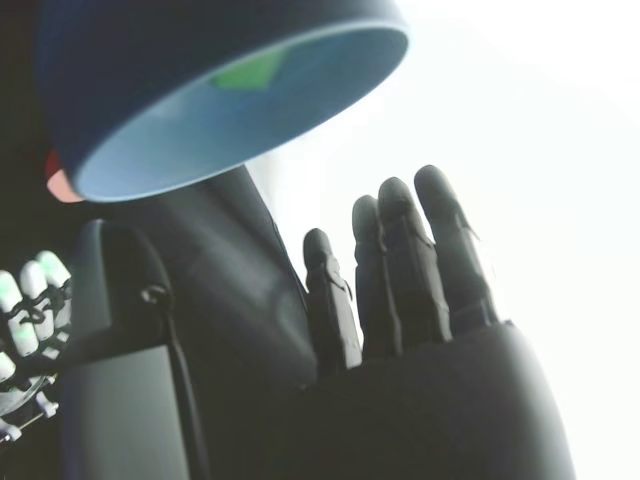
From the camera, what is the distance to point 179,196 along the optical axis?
549 mm

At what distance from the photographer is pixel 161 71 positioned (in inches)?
2.46

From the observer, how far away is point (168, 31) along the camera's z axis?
0.06 meters

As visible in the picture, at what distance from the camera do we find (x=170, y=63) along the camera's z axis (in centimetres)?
6.2

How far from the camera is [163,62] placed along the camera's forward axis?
0.204 ft
